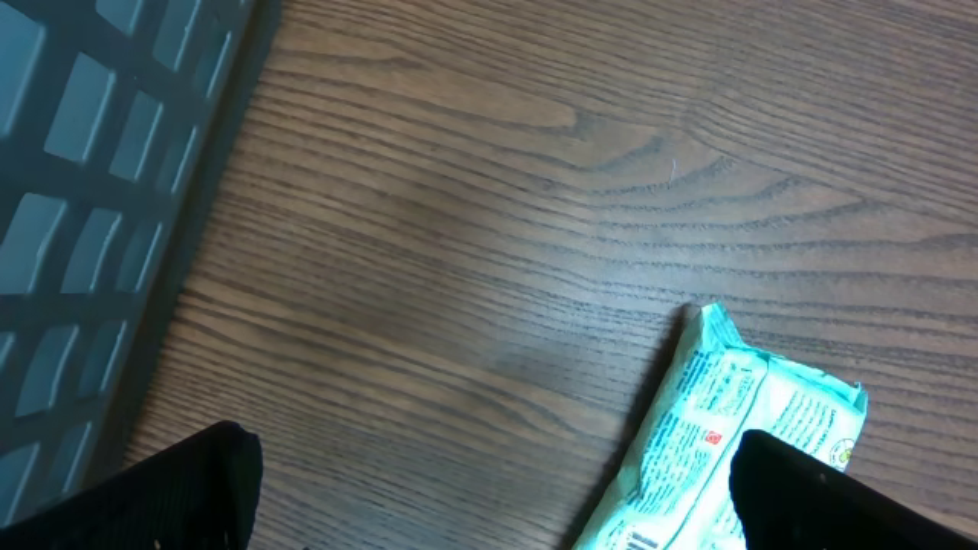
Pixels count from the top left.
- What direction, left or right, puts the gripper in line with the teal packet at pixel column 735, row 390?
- Right.
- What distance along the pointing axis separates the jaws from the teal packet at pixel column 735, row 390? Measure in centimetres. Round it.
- Around 8 centimetres.
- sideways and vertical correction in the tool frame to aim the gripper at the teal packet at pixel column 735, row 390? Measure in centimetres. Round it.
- 9 centimetres right / 5 centimetres down.
